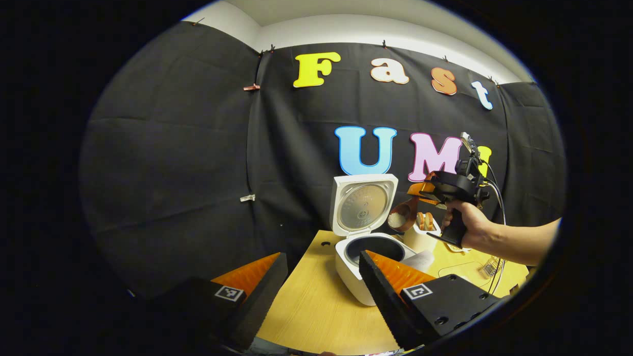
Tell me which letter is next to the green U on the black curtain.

The U is actually blue, and the letter next to it is a pink M.

How far do you reckon the open rice cooker at 359,233 is from the point at 339,161? No need to be exact.

Estimated: 443 mm.

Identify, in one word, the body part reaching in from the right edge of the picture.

arm

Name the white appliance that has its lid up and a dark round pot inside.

a rice cooker

Quick check: how far is the point at 387,195 from the point at 324,272? No need to be exact.

About 411 mm.

Does the camera see the point at 389,291 from a shorter distance than the point at 387,195? Answer yes or no.

Yes

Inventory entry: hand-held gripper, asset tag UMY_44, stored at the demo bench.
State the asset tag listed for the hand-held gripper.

The hand-held gripper's asset tag is UMY_44.

